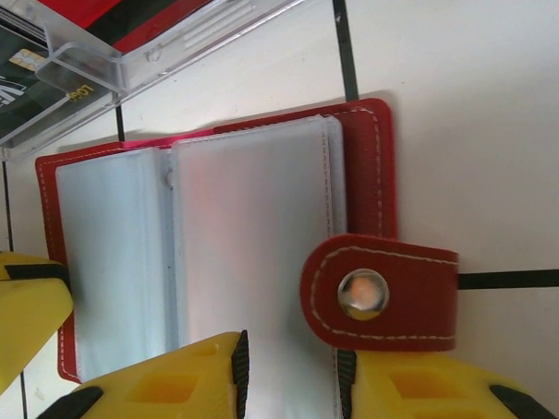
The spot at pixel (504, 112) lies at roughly 3.3 inches from the camera.
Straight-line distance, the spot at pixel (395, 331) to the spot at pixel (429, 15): 3.1 inches.
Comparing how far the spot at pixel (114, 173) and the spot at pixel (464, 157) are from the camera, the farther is the spot at pixel (114, 173).
